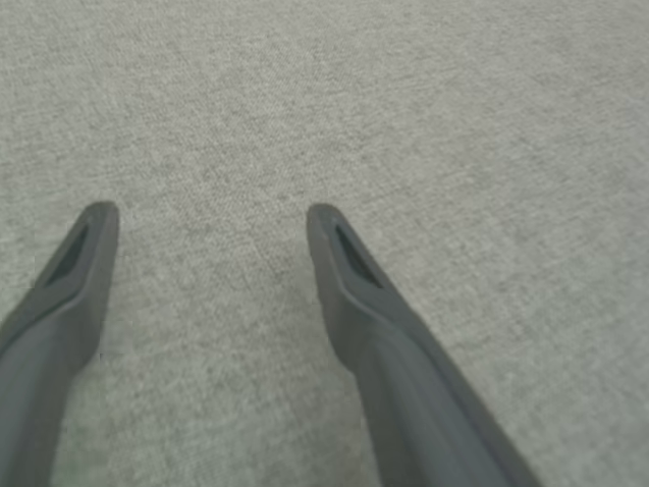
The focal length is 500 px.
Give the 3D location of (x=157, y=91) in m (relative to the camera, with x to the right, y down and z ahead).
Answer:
(-0.049, -0.045, 0.138)

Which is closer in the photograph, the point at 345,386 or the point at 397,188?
the point at 345,386

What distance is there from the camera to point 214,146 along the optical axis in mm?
129

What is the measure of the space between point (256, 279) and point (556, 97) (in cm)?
12.9

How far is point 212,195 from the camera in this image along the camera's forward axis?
119 mm

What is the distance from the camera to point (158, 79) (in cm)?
14.1

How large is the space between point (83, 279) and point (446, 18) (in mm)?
180

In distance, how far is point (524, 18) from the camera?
0.214 meters

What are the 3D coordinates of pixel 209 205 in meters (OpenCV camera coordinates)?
(-0.027, -0.009, 0.117)

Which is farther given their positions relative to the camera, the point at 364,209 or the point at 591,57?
the point at 591,57

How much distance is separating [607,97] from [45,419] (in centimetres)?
19.5

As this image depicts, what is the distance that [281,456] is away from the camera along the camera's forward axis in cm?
8.9

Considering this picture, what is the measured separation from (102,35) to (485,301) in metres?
0.139

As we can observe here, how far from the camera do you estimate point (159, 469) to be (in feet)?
0.271

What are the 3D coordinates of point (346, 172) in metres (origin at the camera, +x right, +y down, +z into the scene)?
(0.006, -0.019, 0.133)

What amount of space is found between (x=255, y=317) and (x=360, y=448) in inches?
1.18

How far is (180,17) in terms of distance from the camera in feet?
0.547

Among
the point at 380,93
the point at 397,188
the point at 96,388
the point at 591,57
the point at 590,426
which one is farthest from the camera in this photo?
the point at 591,57

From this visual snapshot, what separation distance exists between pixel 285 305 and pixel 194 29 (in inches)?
4.35

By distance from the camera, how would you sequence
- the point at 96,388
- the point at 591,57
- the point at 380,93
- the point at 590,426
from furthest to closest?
the point at 591,57, the point at 380,93, the point at 590,426, the point at 96,388

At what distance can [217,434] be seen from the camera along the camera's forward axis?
0.088 meters

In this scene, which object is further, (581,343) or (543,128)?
(543,128)

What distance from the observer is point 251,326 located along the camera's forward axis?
0.101 meters
